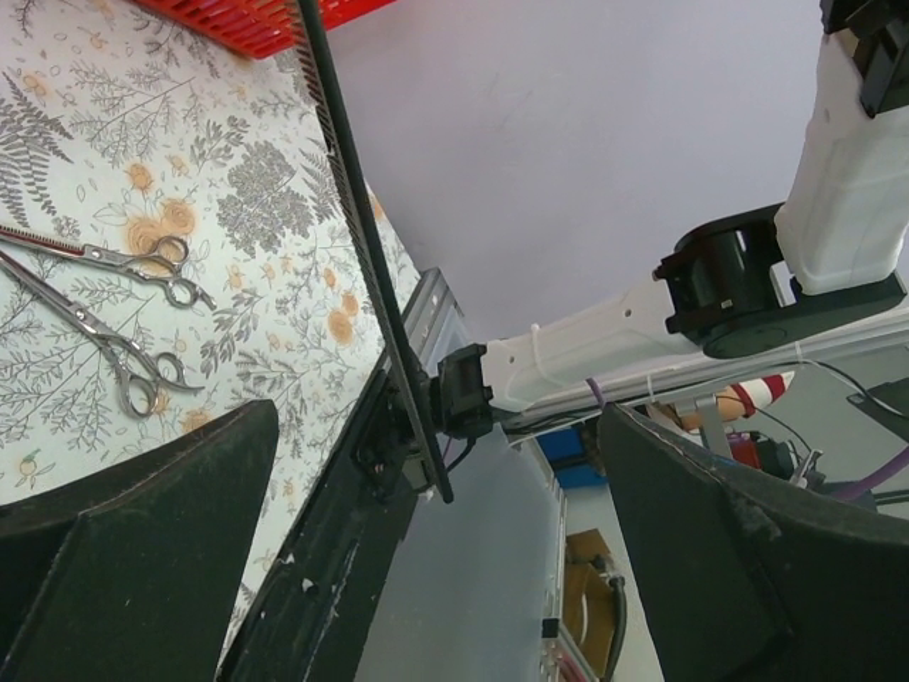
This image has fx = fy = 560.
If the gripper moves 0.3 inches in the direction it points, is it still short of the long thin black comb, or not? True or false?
True.
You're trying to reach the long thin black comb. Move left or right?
Left.
